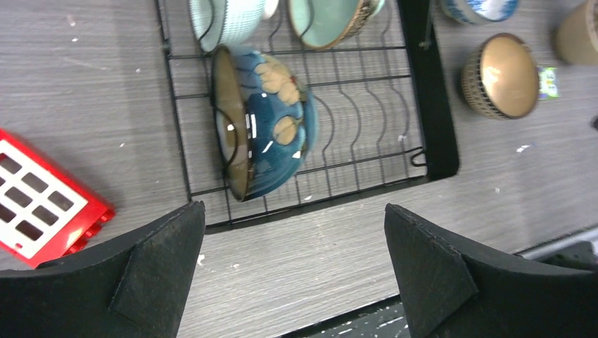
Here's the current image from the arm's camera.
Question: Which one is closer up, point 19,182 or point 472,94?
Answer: point 19,182

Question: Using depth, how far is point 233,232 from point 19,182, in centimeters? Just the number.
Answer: 17.3

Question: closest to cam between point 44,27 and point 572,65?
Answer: point 44,27

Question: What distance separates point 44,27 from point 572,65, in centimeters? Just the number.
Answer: 75.6

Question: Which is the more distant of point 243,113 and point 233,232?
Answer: point 233,232

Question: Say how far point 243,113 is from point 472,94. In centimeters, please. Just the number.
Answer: 33.0

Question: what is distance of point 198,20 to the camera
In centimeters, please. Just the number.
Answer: 29.7

